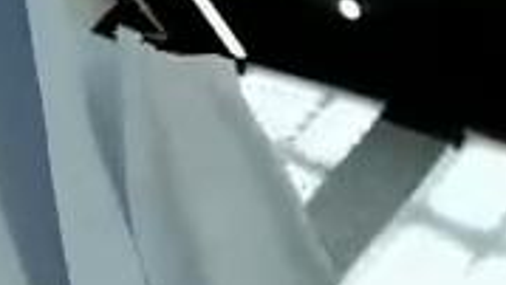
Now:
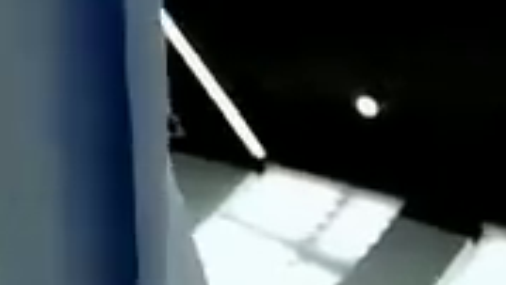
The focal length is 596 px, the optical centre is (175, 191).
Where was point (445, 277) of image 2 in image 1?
[426, 182]
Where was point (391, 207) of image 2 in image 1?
[372, 109]
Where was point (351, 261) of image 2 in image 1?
[332, 162]
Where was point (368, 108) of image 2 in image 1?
[351, 10]
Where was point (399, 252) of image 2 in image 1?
[381, 155]
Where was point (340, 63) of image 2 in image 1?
out of view
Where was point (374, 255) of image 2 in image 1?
[355, 157]
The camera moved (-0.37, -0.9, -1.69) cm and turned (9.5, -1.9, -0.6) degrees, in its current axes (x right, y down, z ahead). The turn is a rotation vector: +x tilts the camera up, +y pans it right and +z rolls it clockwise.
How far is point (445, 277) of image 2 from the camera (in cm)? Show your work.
Same point in image 1: (426, 182)
Lens distortion: too large to triangulate
Depth: about 325.2 cm
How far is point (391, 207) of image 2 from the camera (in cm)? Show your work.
Same point in image 1: (372, 109)
Lens distortion: too large to triangulate
Depth: about 401.7 cm
